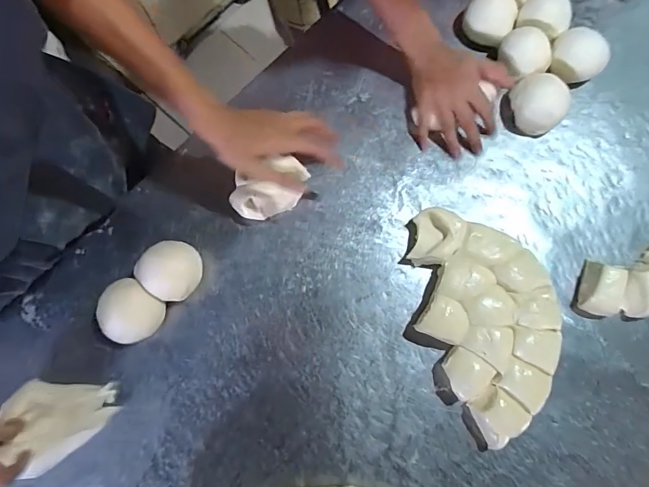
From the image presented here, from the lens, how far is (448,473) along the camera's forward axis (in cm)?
48.6

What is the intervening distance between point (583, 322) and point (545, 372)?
0.323 feet

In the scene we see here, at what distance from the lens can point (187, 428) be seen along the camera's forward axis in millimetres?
503

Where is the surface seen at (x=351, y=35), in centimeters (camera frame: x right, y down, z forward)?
(4.3, -32.9, 61.3)

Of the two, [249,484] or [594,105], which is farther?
[594,105]

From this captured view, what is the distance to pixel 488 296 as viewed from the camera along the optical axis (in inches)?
19.40

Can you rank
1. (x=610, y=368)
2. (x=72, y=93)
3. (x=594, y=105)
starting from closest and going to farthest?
(x=72, y=93) → (x=610, y=368) → (x=594, y=105)

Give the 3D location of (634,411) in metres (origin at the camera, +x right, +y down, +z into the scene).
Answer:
(0.405, 0.219, 0.496)

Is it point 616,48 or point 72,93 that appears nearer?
point 72,93

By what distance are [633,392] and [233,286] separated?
0.552 meters

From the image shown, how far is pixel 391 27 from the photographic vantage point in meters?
0.534

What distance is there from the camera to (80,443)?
481 mm

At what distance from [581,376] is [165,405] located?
54.9cm

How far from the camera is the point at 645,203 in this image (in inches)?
21.87

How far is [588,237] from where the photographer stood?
0.550 meters

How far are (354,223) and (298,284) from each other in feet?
0.385

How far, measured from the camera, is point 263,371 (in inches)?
20.22

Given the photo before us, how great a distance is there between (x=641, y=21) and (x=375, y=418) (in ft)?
2.481

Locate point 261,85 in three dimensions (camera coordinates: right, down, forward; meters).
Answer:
(-0.098, -0.246, 0.603)

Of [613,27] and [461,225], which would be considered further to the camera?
[613,27]

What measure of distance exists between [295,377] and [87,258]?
1.091 ft

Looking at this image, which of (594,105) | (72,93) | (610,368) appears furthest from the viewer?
(594,105)

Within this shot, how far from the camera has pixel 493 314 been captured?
48.2cm
